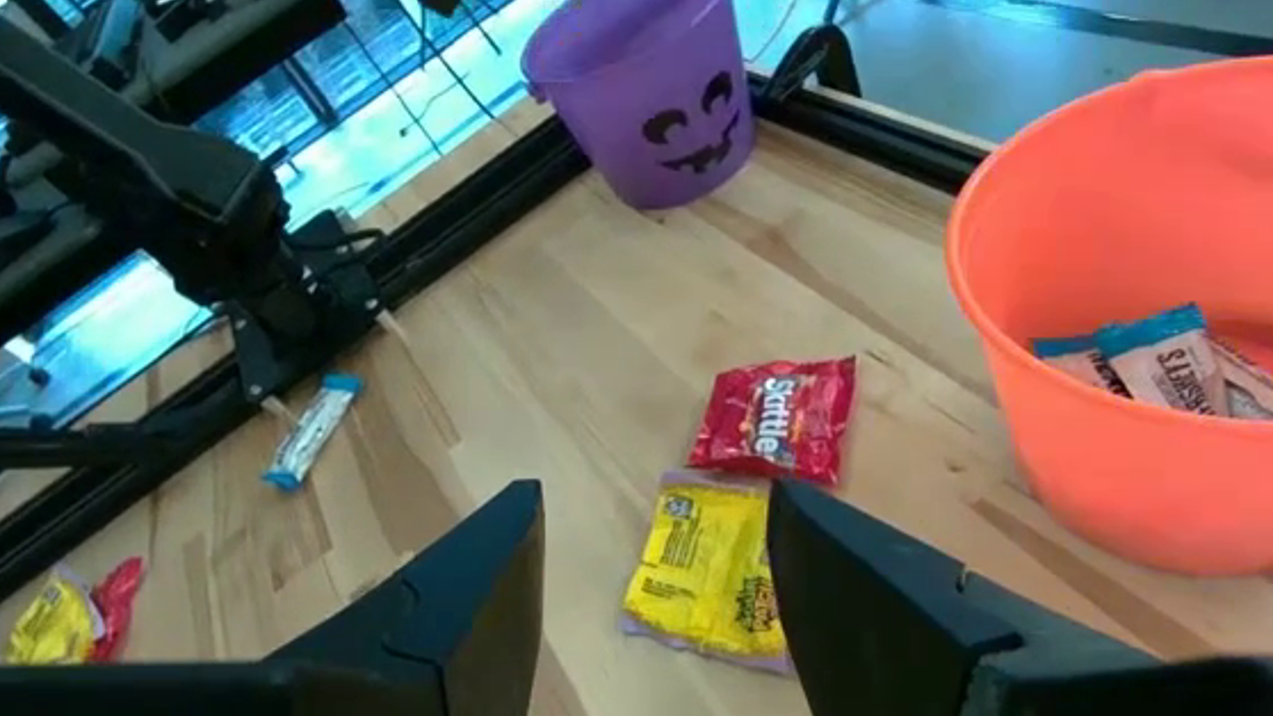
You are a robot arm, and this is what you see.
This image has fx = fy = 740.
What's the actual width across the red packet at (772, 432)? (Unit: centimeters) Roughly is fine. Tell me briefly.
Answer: The width across the red packet at (772, 432) works out to 7 centimeters.
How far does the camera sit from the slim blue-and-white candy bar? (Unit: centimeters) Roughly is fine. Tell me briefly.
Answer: In this image, the depth of the slim blue-and-white candy bar is roughly 50 centimeters.
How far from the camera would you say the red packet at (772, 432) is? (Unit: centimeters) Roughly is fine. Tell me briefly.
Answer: The distance between the lens and the red packet at (772, 432) is 35 centimeters.
